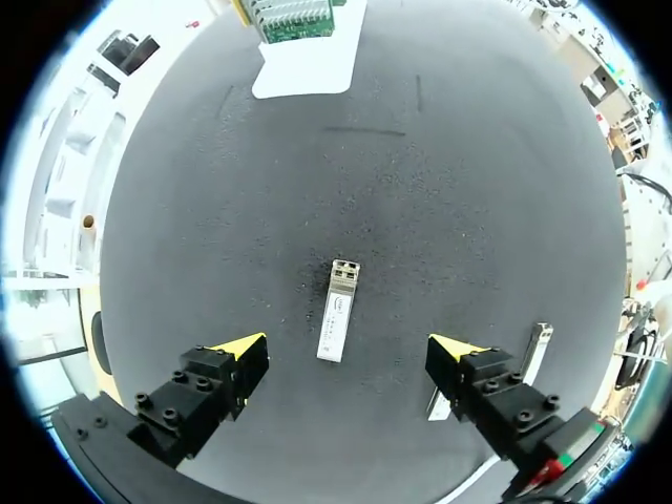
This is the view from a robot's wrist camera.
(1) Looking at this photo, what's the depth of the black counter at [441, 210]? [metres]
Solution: About 0.123 m
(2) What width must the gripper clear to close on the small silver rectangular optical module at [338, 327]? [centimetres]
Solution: About 1.4 cm
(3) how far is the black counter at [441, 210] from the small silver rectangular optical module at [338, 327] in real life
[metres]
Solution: About 0.091 m
